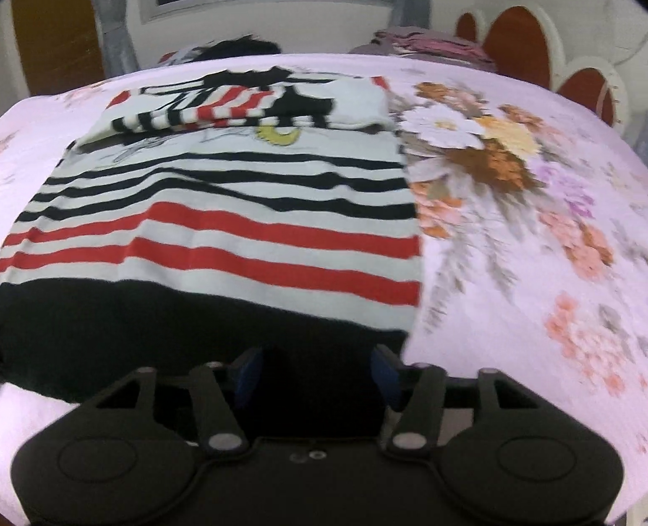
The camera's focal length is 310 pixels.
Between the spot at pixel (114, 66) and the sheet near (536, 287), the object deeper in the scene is the spot at pixel (114, 66).
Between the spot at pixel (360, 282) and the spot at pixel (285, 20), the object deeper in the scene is the spot at pixel (285, 20).
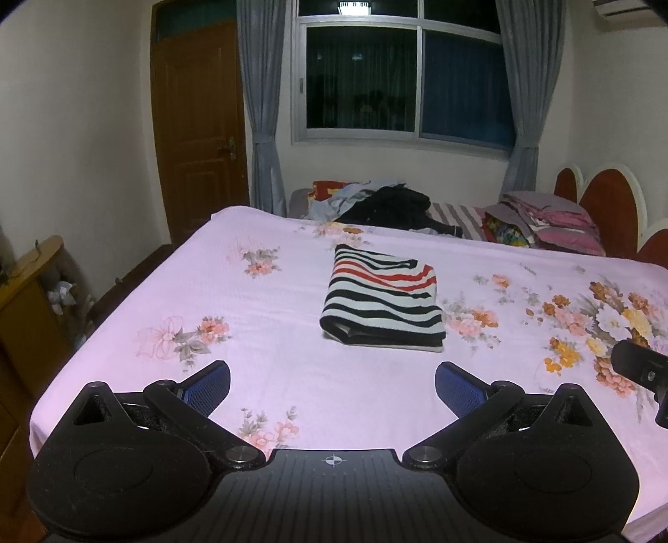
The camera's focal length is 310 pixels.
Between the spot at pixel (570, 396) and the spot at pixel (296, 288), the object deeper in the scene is the spot at pixel (296, 288).
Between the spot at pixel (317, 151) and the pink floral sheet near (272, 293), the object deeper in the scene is the spot at pixel (317, 151).
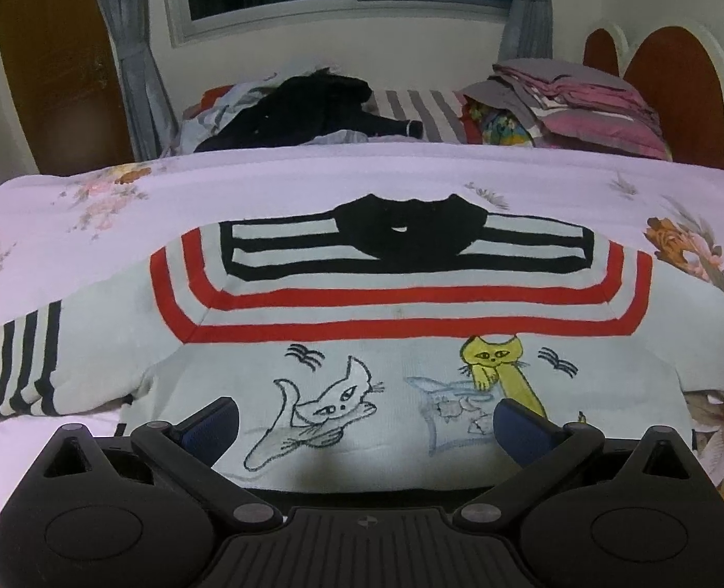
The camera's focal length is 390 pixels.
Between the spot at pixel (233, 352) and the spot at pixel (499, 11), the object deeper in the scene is the spot at pixel (499, 11).
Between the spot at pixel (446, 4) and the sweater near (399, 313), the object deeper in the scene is the spot at pixel (446, 4).
